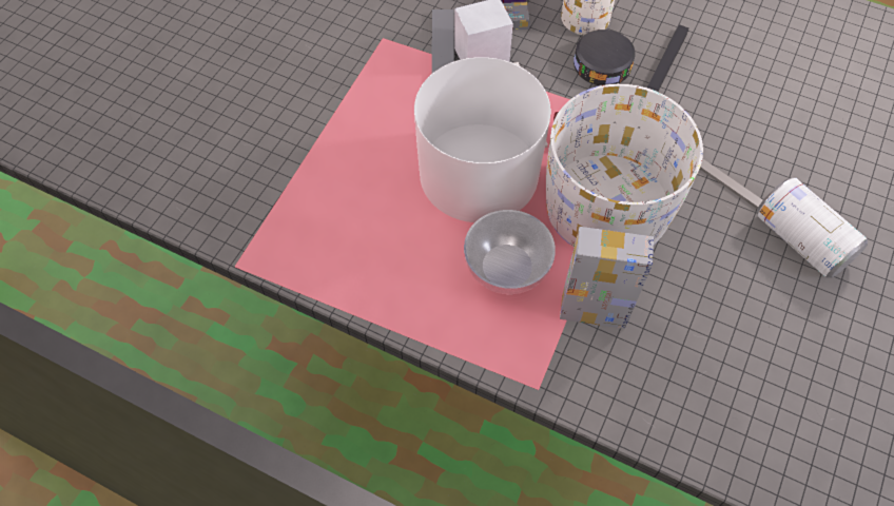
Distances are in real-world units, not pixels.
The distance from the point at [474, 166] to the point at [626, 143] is 9.9 inches.
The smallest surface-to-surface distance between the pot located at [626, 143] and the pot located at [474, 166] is 0.2 inches.
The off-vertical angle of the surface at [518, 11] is 90°.
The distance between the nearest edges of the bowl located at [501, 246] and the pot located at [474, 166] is 0.5 inches.
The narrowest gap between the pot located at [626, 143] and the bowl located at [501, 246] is 0.9 inches.
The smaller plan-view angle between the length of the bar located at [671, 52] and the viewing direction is 27°.
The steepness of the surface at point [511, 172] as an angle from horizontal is 89°.
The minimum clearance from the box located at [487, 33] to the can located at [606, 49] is 3.7 inches.
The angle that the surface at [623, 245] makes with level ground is 0°.
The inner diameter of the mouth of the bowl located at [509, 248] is 4.2 inches.
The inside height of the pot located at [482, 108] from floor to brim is 5.1 inches.
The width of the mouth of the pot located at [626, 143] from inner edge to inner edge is 6.8 inches.
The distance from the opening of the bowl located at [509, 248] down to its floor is 1.7 inches.
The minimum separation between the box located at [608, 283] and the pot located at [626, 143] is 2.0 inches.
